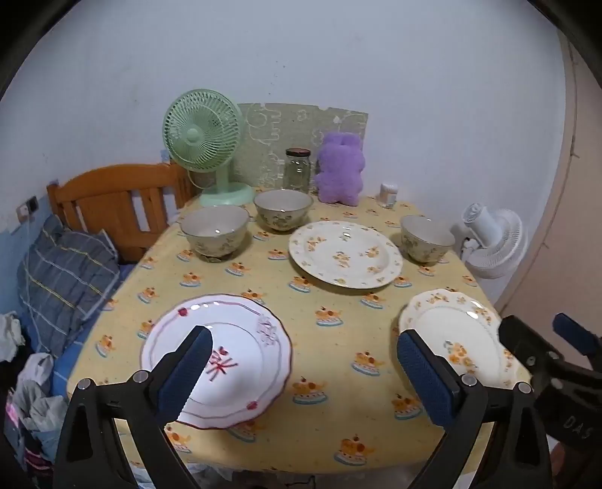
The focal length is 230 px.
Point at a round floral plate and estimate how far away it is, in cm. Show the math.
Location: (343, 253)
Opposite edges: (289, 243), (402, 265)
Apparent span = √((402 - 289)² + (265 - 243)²) = 115 px
Physical span ≈ 20.4 cm
Distance from the camera = focal length · physical span / apparent span = 230 · 20.4 / 115 = 40.8 cm
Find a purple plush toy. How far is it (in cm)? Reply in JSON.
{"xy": [341, 158], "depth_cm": 59.2}
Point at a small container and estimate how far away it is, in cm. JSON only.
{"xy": [297, 170], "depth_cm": 60.5}
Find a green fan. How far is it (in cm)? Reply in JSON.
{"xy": [201, 124], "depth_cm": 40.7}
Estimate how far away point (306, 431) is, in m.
0.19
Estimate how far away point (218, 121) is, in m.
0.41
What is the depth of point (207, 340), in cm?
10.4
